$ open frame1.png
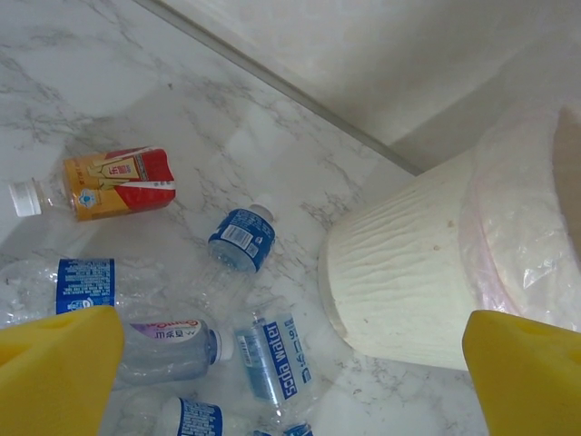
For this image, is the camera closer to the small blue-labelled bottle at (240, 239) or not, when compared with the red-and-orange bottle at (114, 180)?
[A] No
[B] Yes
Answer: [A]
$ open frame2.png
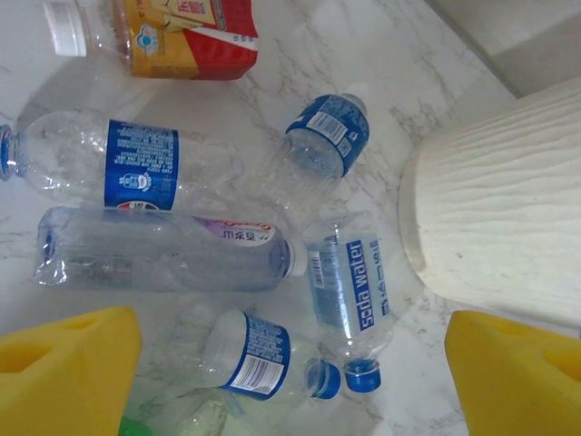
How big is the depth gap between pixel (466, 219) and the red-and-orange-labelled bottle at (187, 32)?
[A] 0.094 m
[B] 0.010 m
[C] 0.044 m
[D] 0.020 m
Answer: [A]
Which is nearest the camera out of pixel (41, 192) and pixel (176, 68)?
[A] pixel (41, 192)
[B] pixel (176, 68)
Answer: [A]
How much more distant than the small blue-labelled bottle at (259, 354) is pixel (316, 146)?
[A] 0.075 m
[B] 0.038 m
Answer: [B]
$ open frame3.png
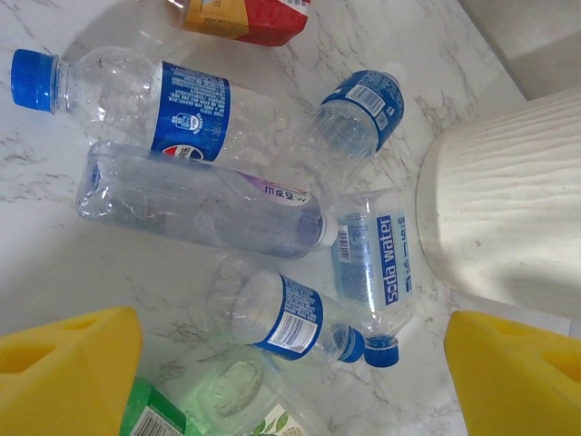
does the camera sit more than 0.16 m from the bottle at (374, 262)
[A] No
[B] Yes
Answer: [B]
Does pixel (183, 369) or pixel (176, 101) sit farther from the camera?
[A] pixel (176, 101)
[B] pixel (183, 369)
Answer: [B]
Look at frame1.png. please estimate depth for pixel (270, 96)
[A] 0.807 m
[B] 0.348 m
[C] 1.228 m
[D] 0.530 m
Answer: [D]
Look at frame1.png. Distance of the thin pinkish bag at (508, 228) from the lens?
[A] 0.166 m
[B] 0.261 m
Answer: [B]
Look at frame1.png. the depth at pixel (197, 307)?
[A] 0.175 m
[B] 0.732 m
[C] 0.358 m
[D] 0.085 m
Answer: [C]
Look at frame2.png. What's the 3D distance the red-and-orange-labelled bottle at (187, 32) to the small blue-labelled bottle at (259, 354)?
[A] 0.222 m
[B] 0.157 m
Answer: [A]
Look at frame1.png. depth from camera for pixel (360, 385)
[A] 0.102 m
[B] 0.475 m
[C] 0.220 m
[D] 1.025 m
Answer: [B]
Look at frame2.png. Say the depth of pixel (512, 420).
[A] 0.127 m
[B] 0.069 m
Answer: [B]
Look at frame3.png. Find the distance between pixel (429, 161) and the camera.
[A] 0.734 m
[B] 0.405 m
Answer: [B]
